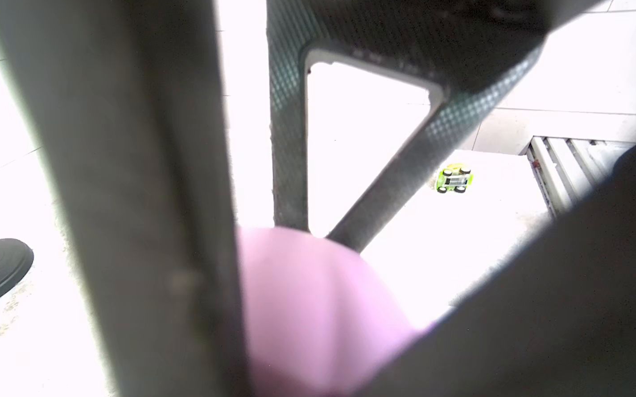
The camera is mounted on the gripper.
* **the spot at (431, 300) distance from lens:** 30.9 centimetres
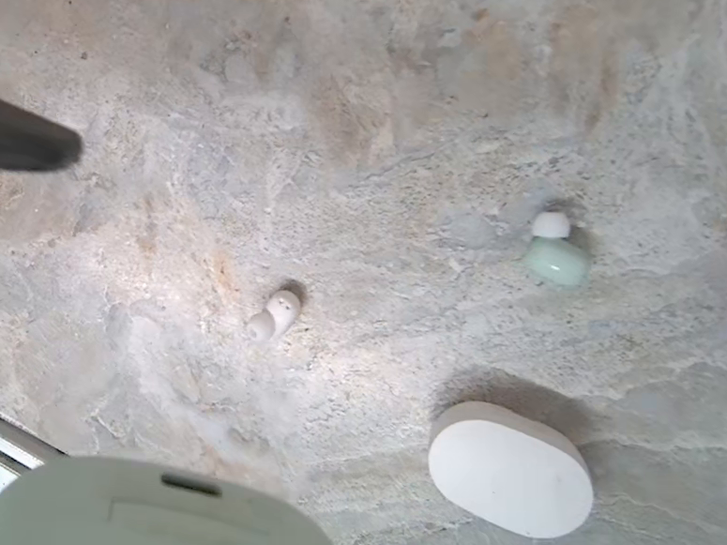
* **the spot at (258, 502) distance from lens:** 9.2 centimetres
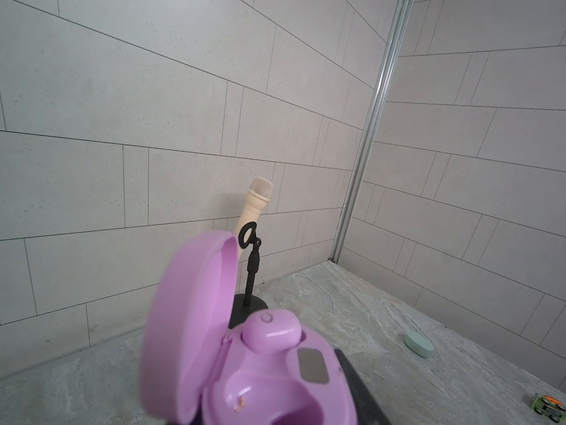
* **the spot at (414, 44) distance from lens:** 75.5 centimetres
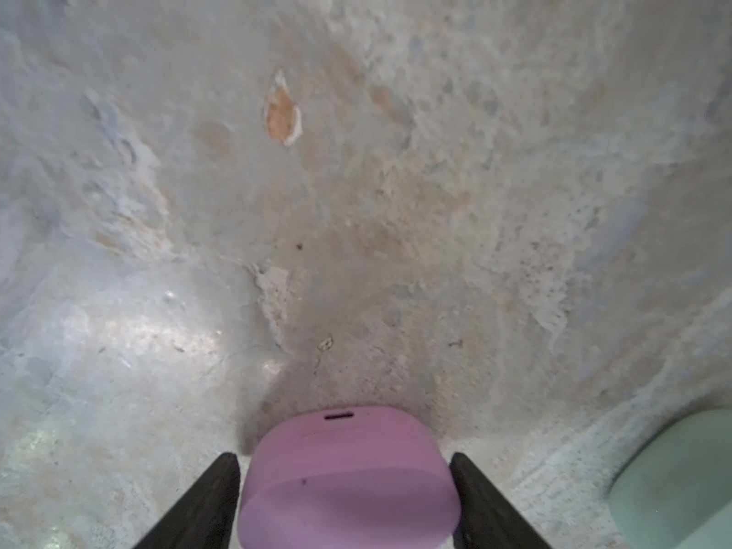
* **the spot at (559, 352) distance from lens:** 9.9 centimetres
